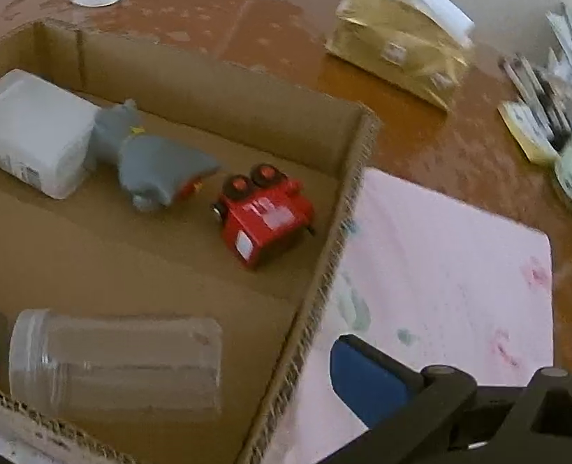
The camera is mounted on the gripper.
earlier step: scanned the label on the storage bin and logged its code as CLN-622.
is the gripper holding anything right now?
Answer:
no, the gripper doesn't seem to be holding anything.
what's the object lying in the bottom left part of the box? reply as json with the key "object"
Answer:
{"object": "clear plastic cylindrical container"}
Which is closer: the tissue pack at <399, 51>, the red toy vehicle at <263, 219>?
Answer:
the red toy vehicle
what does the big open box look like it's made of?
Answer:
it looks like it's made of cardboard.
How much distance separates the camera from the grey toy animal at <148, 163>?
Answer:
~28 centimetres
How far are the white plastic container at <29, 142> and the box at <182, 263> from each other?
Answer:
~11 centimetres
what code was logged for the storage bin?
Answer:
the code logged for the storage bin was CLN-622.
